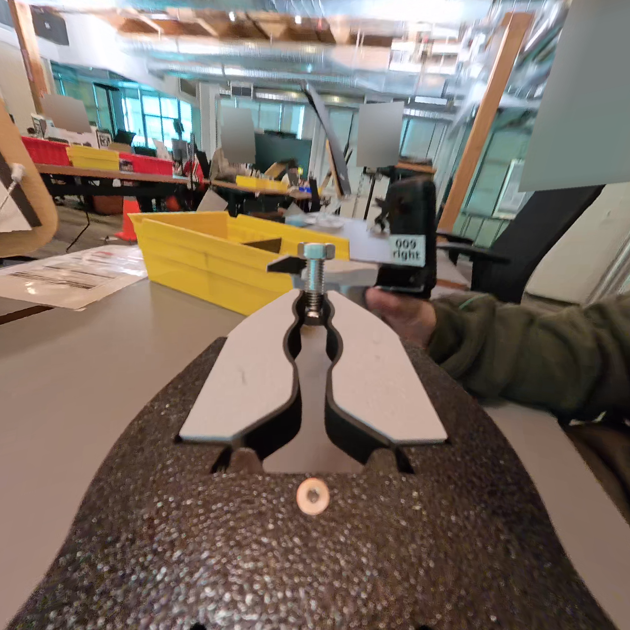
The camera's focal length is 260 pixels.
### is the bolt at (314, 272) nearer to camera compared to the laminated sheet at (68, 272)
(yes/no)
Yes

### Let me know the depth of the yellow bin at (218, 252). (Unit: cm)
The camera is 34.3 cm from the yellow bin at (218, 252).

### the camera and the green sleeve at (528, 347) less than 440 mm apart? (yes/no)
Yes

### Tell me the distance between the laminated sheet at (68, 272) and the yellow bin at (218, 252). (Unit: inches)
approx 10.7 in

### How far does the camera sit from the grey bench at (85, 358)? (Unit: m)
That's 0.255 m.

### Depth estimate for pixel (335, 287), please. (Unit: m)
Looks like 0.210 m.

